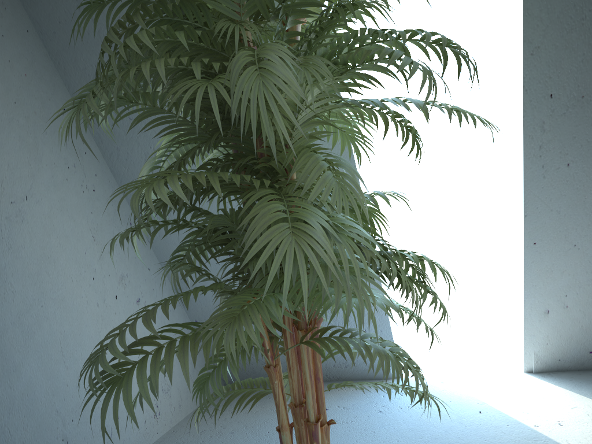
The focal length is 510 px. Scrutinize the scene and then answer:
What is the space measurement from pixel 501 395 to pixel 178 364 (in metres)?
1.66

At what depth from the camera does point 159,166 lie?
1.39 m

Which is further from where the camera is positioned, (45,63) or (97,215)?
(97,215)

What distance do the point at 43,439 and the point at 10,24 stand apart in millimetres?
1501

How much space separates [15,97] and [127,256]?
0.86 metres

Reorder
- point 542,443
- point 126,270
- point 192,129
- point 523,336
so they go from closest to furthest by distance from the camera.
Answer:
1. point 192,129
2. point 542,443
3. point 126,270
4. point 523,336

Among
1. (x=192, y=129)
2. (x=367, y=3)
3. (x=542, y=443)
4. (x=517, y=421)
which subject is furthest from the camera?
(x=517, y=421)

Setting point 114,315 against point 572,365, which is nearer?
point 114,315

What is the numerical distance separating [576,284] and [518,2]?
4.40ft

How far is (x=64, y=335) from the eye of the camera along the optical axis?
196 cm

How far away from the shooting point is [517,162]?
7.19ft

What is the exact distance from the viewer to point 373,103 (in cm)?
126

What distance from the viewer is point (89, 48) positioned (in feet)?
6.65

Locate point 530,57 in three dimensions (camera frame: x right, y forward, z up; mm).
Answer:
(833, 1821, 584)

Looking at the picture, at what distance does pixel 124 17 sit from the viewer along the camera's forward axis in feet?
3.34

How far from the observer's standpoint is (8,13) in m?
1.88

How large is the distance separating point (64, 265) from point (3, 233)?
31 cm

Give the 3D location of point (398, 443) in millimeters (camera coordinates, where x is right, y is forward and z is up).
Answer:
(422, 2109, -912)

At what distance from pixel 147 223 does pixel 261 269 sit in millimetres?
367

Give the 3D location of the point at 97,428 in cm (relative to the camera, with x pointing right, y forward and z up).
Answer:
(-80, 208, -84)

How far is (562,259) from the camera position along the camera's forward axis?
233 cm

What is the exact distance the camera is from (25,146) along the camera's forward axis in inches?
74.3

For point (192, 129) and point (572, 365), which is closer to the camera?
point (192, 129)
